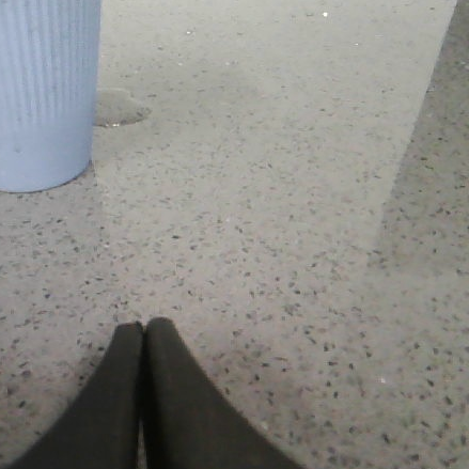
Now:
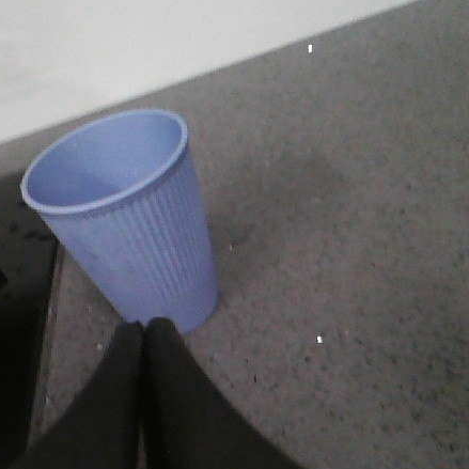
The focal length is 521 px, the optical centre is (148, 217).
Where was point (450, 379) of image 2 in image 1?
[332, 280]
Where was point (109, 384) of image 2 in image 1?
on the gripper
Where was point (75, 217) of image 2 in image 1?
out of view
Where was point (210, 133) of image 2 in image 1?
[126, 28]
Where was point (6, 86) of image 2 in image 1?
out of view
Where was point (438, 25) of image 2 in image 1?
[376, 0]
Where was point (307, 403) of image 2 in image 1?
[163, 278]
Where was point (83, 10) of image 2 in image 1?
out of view
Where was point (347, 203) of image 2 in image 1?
[256, 111]
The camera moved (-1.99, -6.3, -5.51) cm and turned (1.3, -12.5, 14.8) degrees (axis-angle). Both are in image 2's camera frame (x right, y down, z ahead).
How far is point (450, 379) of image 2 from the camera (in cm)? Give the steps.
Match in image 1: (332, 280)
Lens distortion: small
Without the rotation = (332, 280) rotated by (-1.3, 12.5, -14.8) degrees = (486, 229)
Parallax in y = 229 - 379 = -150 px
Pixels from centre = 229 - 217 = 12 px
Depth = (focal length * move down - pixels from centre * move ahead) / parallax = (521 * (-6.3) - 12 * (-5.51)) / (-150) = (-3282.3 - (-66.12)) / (-150) = -3216.18 / (-150) = 21.4 cm
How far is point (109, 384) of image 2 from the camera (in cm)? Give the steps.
Match in image 1: it moves with the camera, so can't triangulate
Estimated depth ≈ 8.5 cm
